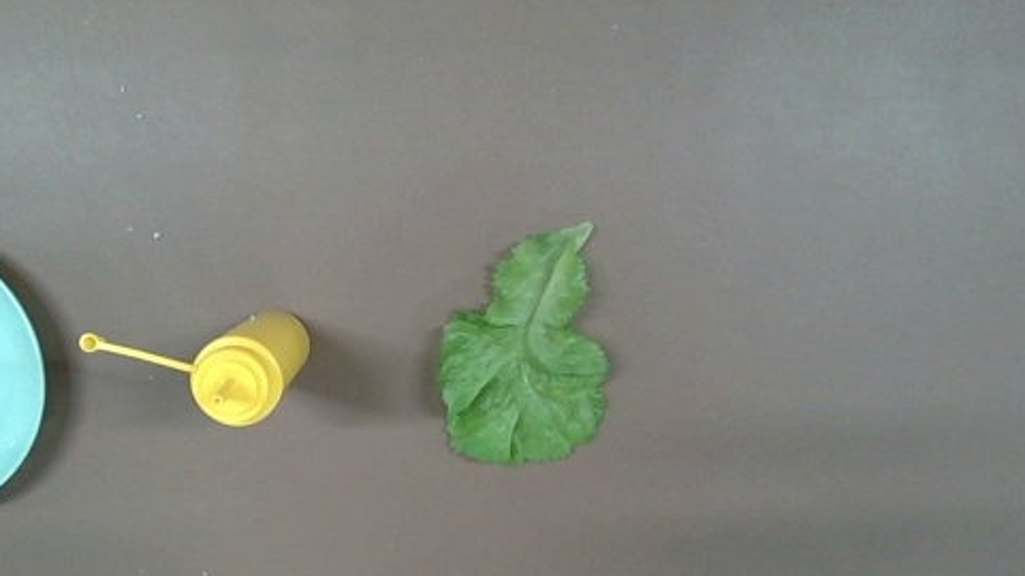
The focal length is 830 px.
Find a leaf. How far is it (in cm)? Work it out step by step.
Location: (519, 376)
Edge pixels: (510, 254), (533, 460)
Apparent span = √((533 − 510)² + (460 − 254)²) = 207 px
True span ≈ 14.1 cm
Distance from the camera = focal length × true span ÷ apparent span = 830 × 14.1 ÷ 207 = 56.5 cm
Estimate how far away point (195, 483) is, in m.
0.584
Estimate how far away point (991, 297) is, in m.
0.549
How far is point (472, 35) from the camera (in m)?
0.526
